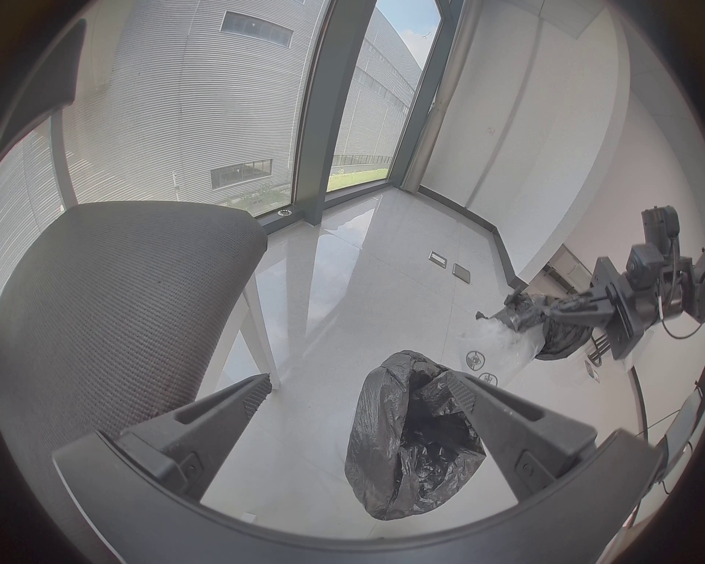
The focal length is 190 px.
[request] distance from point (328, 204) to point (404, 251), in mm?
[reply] ~551 millimetres
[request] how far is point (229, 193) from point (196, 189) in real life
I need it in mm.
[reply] About 139 millimetres, straight-line.
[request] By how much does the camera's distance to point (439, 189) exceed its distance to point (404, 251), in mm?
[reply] The gap is 1038 millimetres.
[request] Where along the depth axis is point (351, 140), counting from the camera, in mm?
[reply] About 1080 millimetres.
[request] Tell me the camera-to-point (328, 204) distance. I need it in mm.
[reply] Point (328, 204) sits about 1134 millimetres away.
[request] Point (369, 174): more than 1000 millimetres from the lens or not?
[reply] Yep.
